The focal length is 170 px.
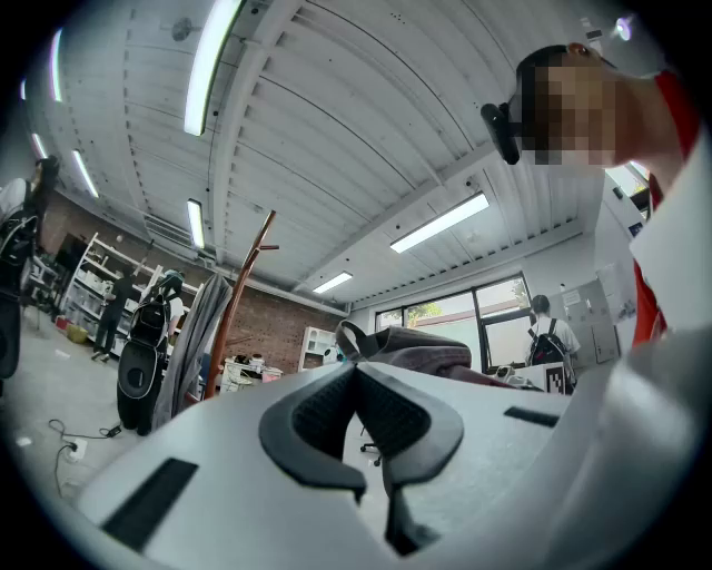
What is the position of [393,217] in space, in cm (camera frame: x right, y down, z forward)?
(43.5, -78.4, 186.7)

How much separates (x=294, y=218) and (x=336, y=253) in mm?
856

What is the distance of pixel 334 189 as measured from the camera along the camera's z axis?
1.80 meters

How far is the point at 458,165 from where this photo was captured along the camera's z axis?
1.26m

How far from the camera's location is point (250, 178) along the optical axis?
65.32 inches

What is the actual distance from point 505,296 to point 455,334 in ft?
3.84

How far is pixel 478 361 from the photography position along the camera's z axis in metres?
2.38

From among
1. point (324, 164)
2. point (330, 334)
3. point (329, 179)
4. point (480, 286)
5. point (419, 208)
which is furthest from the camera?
point (330, 334)

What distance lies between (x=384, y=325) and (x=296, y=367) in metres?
2.56

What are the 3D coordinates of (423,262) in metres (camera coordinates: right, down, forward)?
(1.224, -0.407, 2.926)

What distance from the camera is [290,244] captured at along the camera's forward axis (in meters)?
2.80

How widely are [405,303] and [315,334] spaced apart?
2.52 metres

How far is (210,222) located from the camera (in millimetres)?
2331

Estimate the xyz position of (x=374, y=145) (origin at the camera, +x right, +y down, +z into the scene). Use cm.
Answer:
(17.0, -130.5, 130.4)

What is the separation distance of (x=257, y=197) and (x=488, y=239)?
342.9 cm

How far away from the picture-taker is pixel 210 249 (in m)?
3.00

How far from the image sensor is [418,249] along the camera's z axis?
8.650 feet

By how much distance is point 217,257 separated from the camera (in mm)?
3029

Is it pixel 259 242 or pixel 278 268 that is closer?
pixel 259 242

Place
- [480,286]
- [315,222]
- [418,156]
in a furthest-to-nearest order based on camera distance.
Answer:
[480,286]
[315,222]
[418,156]

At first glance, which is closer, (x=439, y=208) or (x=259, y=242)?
(x=259, y=242)

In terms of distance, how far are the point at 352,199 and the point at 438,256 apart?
178.3cm

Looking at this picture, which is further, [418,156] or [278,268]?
[278,268]
